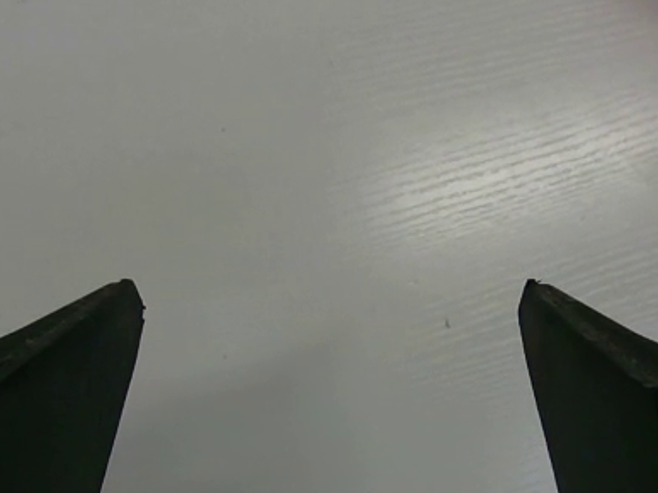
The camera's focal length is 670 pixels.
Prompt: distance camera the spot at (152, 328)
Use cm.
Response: About 29.3 cm

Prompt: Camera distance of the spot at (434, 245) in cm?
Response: About 30.2 cm

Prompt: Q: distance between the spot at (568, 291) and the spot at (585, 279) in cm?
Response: About 1.0 cm

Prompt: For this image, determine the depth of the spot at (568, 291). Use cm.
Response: About 30.5 cm

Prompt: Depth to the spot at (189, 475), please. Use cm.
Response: About 29.2 cm

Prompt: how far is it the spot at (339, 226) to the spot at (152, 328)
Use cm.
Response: About 9.3 cm

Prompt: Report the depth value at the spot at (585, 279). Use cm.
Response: About 30.5 cm

